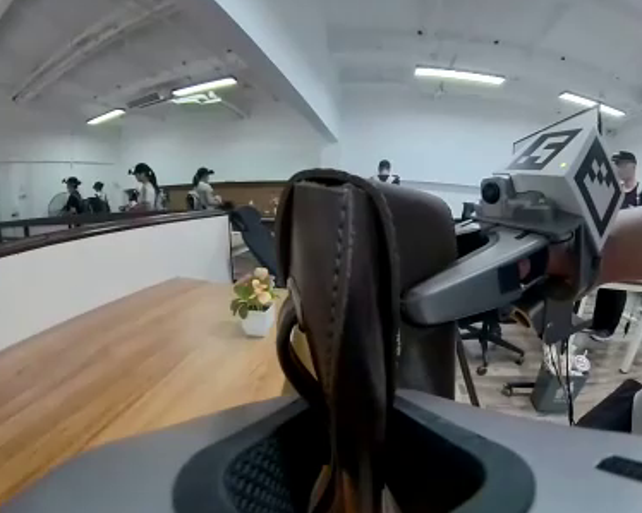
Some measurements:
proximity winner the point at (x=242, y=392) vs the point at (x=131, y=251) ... point at (x=242, y=392)
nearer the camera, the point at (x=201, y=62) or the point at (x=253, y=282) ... point at (x=253, y=282)
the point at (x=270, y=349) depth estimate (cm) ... 55
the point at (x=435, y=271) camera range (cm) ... 15
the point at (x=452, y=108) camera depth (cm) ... 393
